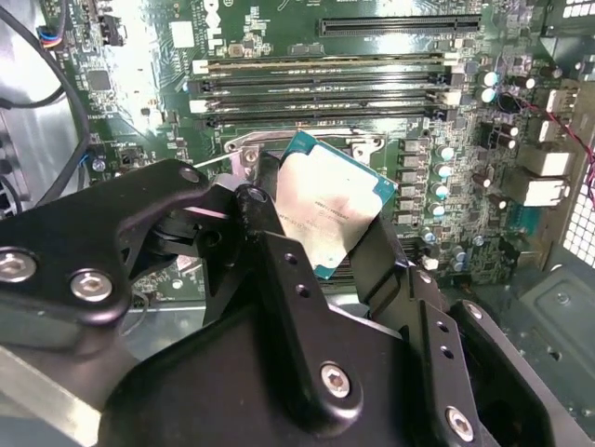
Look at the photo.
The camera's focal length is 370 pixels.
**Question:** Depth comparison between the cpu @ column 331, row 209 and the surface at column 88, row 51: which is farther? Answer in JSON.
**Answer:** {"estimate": "surface at column 88, row 51"}

